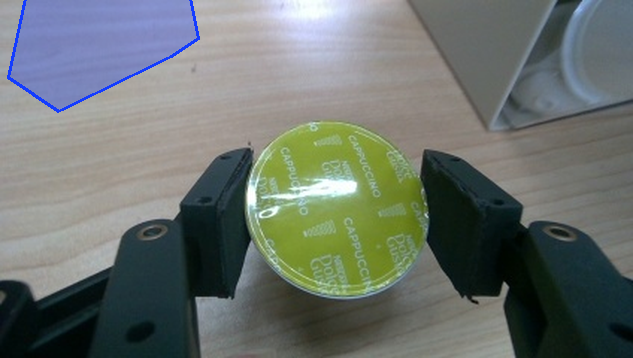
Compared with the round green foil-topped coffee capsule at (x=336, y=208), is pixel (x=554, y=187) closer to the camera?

Nope

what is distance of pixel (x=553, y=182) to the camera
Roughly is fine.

157 millimetres

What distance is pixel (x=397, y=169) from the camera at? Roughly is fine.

88 millimetres

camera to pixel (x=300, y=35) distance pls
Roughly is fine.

201 millimetres

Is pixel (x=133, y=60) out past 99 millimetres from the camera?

Yep

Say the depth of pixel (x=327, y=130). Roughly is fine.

90 millimetres

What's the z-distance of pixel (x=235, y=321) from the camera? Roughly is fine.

119 millimetres

